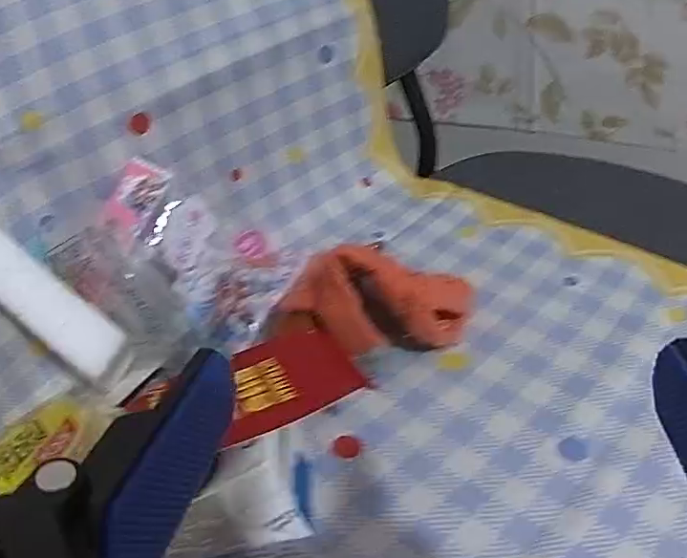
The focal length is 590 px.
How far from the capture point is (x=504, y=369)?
0.32 metres

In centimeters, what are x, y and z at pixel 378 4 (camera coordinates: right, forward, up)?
(2.4, 44.7, 22.5)

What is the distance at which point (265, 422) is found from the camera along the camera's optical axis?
0.23 m

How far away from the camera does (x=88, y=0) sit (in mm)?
315

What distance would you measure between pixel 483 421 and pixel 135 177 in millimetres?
264

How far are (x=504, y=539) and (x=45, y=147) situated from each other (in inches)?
12.89

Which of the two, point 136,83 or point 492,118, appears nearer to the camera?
point 136,83

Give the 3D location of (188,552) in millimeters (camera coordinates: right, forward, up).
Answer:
(-63, 208, -107)

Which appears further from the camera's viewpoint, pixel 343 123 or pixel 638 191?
pixel 343 123

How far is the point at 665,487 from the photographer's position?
0.24m

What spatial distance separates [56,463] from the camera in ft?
0.27

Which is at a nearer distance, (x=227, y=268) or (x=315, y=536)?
(x=315, y=536)

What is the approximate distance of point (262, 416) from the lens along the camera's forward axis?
238 mm

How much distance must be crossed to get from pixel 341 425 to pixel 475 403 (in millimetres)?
71

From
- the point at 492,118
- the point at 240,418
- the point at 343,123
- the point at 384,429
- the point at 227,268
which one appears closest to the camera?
the point at 240,418

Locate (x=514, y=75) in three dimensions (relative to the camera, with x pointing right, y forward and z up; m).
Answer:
(0.190, 0.613, 0.227)

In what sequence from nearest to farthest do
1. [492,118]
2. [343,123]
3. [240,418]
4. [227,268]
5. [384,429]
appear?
1. [240,418]
2. [384,429]
3. [227,268]
4. [343,123]
5. [492,118]

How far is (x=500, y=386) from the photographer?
12.16 inches

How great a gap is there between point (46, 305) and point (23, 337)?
9.9 centimetres

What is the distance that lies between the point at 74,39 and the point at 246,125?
0.14 metres

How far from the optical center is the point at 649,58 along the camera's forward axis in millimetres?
526

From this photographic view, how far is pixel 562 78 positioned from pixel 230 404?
0.59 m

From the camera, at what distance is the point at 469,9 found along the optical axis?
23.17 inches
